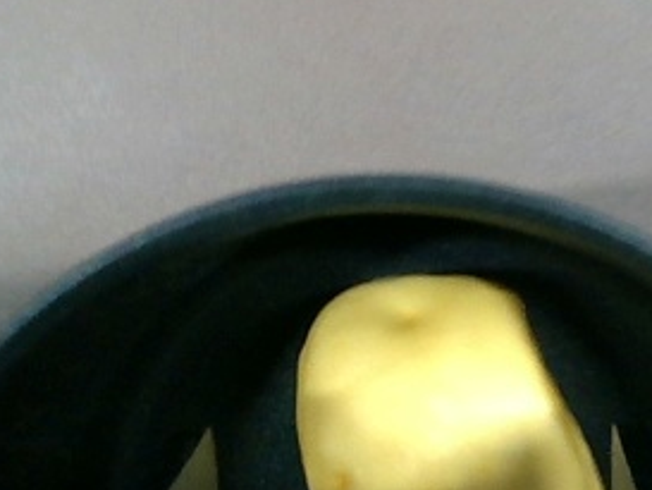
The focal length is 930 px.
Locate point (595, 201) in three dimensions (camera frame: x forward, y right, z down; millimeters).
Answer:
(218, 65, -10)

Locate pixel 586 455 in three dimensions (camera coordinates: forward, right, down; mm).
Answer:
(176, 49, 40)

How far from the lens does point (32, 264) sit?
24.5cm

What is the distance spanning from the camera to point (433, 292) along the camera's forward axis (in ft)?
0.600

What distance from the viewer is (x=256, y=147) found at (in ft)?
0.763

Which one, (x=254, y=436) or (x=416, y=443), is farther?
(x=254, y=436)

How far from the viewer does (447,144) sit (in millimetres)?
224

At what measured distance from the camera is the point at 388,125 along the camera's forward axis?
0.226 metres

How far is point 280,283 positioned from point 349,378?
0.052 m

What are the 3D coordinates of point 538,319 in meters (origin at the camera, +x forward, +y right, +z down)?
(0.213, 0.049, 0.017)

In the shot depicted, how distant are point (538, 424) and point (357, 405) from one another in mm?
33

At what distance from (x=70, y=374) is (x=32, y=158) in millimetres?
78

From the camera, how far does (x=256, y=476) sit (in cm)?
22.9

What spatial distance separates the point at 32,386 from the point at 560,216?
95 mm

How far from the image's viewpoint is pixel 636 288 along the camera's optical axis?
0.658 feet

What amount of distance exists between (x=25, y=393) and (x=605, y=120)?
13.8 cm

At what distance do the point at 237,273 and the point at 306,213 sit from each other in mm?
70

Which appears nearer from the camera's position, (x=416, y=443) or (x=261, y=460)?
(x=416, y=443)

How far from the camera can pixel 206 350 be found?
22.4cm

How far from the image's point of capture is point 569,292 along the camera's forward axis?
210mm
